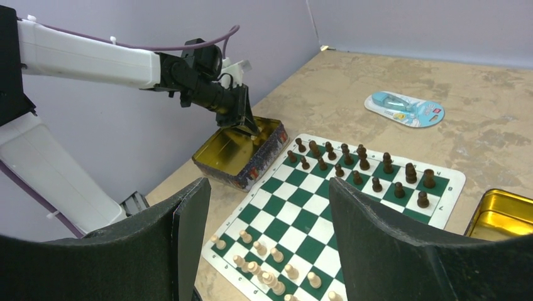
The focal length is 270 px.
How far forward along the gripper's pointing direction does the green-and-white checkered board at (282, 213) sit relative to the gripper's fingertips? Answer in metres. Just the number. 0.145
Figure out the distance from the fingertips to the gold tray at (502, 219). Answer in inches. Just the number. 14.3
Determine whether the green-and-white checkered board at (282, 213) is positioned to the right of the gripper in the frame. Yes.
